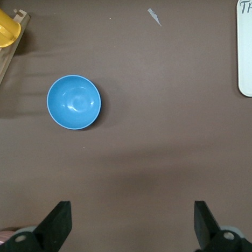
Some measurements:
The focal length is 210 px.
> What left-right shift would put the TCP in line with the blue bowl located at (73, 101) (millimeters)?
Left by 182 mm.
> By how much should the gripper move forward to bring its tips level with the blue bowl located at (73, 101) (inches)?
Approx. 16 in.
